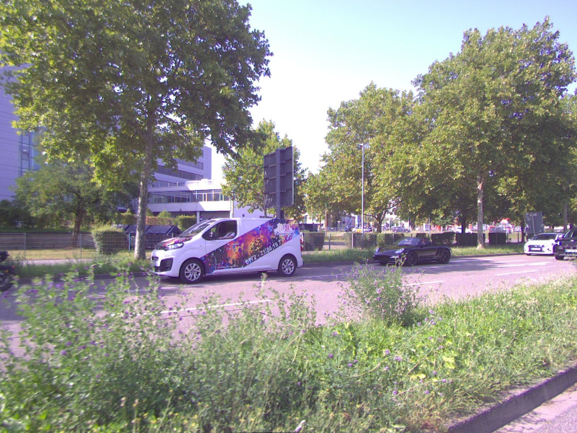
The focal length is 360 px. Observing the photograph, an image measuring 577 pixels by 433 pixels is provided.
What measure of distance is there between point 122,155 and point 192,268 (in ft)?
32.1

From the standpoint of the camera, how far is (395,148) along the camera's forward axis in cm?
2910

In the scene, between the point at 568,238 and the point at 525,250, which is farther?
the point at 525,250

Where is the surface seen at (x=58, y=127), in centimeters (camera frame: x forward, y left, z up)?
(1400, 937, 347)

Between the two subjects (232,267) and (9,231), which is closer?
(232,267)

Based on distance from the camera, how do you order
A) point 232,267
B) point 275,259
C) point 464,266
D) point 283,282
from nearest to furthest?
point 283,282
point 232,267
point 275,259
point 464,266

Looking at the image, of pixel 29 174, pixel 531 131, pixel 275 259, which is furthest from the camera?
pixel 531 131

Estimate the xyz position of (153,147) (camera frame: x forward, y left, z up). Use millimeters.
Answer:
(16524, 6437, 3124)

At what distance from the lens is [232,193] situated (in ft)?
134

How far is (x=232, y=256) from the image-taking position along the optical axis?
10.6 metres

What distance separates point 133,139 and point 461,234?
3568cm

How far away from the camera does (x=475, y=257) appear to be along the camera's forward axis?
19.9 m

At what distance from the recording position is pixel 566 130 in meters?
24.5

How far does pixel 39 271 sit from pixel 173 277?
13.1ft

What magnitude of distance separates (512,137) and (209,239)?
23.5 metres

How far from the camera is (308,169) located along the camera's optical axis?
117 ft

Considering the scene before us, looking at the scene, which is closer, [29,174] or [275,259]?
[275,259]

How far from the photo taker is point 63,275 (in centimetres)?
1035

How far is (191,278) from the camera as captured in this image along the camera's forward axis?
9.87m

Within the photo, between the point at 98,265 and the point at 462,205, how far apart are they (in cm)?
4311

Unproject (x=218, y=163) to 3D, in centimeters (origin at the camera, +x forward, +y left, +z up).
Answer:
(3765, 754, 538)

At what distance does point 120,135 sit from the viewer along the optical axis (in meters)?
15.2

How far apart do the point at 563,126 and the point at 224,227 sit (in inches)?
976
